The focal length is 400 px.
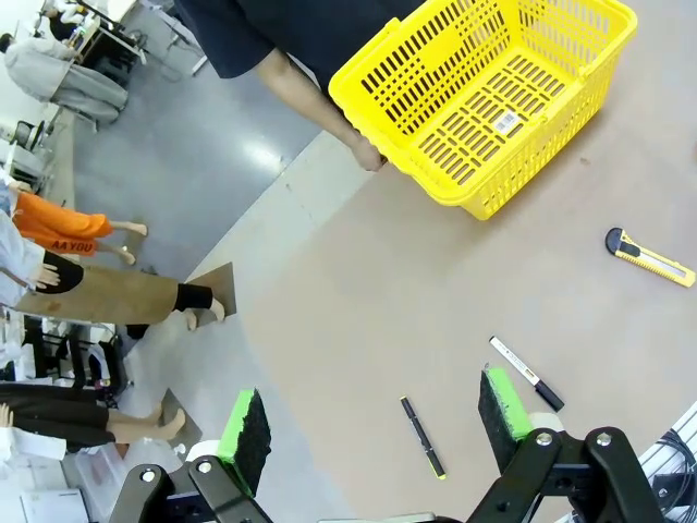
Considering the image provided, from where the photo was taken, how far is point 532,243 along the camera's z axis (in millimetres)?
502

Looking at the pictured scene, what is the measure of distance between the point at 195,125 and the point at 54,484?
3253 millimetres

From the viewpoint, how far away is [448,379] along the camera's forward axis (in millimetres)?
519

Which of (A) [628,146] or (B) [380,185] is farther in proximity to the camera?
(B) [380,185]

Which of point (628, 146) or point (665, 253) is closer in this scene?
point (665, 253)

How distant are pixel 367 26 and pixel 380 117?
21.0cm

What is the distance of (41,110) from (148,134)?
207.3 cm

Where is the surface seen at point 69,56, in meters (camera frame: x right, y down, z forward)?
(-2.469, -1.859, 2.530)

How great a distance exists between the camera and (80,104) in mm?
2890

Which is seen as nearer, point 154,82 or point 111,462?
point 111,462

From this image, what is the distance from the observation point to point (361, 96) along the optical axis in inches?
20.03

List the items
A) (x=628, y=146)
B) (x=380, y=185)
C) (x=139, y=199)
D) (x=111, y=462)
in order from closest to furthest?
1. (x=628, y=146)
2. (x=380, y=185)
3. (x=111, y=462)
4. (x=139, y=199)

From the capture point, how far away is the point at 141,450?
2.088 m

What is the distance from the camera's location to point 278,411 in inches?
66.82

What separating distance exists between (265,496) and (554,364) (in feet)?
5.439

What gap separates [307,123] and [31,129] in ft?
12.296

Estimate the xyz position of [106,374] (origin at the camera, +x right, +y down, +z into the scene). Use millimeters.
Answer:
(-1595, 727, 2217)

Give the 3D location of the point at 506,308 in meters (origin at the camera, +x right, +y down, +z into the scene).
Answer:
(0.217, 0.060, 0.502)

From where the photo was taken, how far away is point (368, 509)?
20.61 inches

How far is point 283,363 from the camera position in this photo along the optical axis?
659 mm

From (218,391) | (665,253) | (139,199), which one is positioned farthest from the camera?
(139,199)

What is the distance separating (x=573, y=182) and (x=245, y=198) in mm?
1879

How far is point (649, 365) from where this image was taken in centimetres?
38.7
